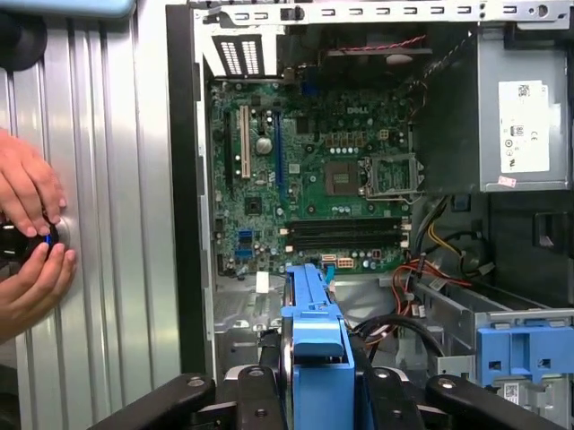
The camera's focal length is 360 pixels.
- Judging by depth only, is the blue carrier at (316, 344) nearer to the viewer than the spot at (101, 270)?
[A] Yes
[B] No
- A
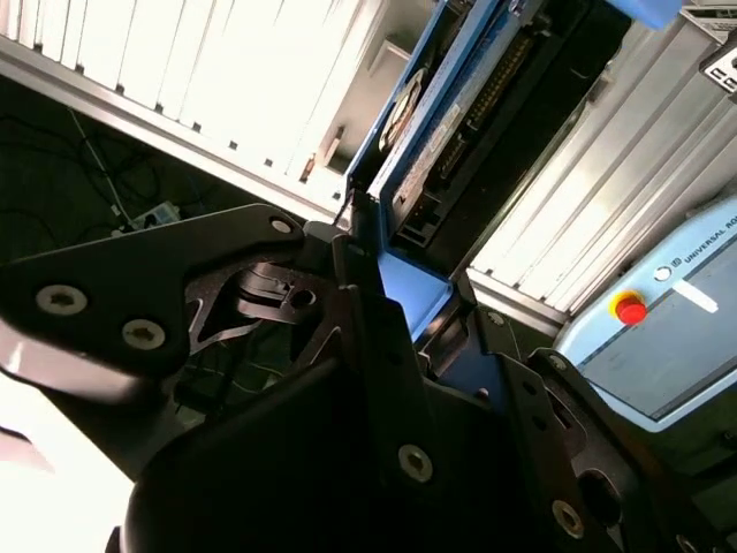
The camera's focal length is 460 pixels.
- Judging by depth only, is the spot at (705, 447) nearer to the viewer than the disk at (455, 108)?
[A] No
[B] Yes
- A
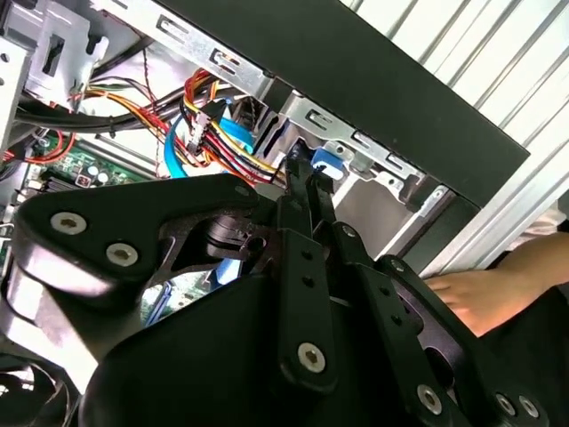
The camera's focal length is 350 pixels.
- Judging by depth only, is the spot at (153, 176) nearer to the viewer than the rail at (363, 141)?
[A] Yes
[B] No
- B
